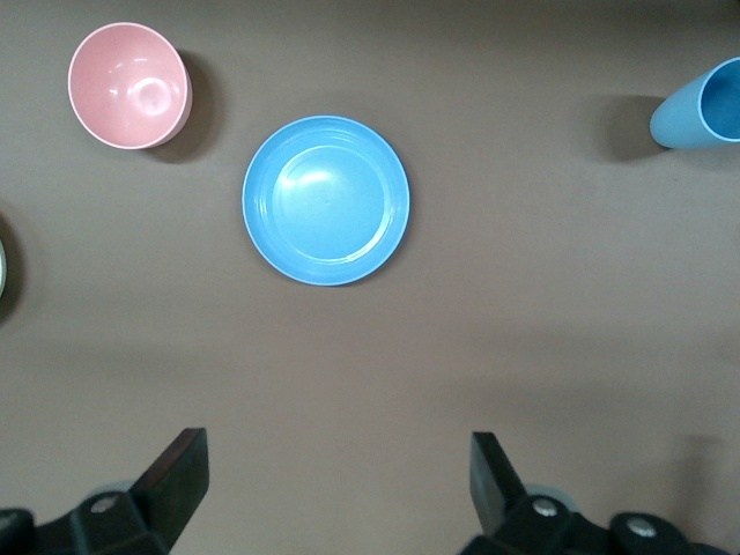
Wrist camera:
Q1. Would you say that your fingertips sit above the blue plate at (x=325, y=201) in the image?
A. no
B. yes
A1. A

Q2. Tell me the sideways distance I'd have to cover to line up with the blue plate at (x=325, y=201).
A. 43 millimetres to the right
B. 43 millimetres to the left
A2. B

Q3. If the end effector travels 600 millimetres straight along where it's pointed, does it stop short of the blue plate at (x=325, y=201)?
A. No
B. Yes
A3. A

